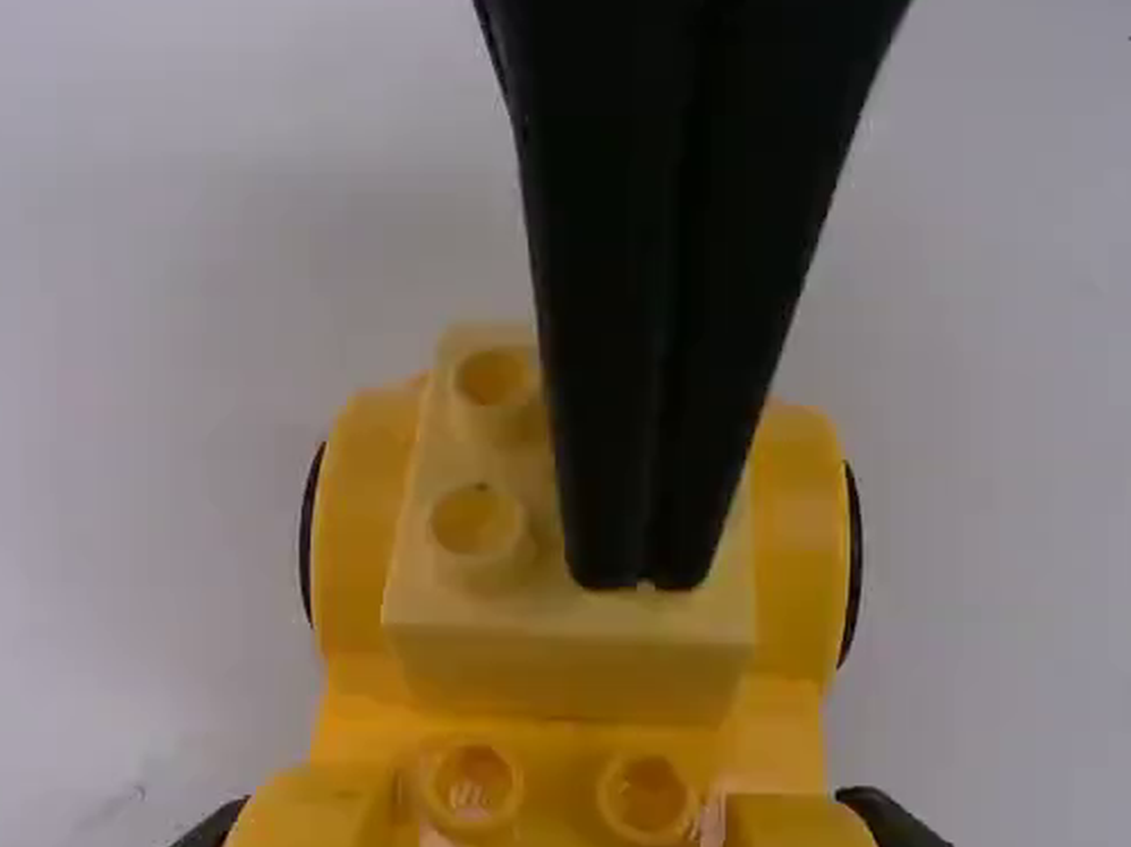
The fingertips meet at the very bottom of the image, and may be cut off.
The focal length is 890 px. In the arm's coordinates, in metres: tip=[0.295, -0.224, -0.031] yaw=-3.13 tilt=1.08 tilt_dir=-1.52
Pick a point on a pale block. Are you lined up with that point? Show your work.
Pale block: at (565, 662)
Spot straight below the gripper: (552, 843)
Gap right in the image: about 0.003 m
Gap up in the image: about 0.009 m
Image right, in the arm's axes = (cos(yaw), sin(yaw)) = (cos(-3.13), sin(-3.13)) = (-1.000, -0.012)
Image up, in the arm's axes = (-sin(yaw), cos(yaw)) = (0.012, -1.000)
Move = gap right * image right + gap up * image up = 0.003 * (-1.000, -0.012) + 0.009 * (0.012, -1.000) = (-0.003, -0.009) m
Goal = tip + move = (0.295, -0.224) + (-0.003, -0.009) = (0.292, -0.233) m
Length of the move = sqrt((-0.003)^2 + (-0.009)^2) = 0.009 m
Lined up (within 0.02 m)? 0.009 < 0.02, so yes
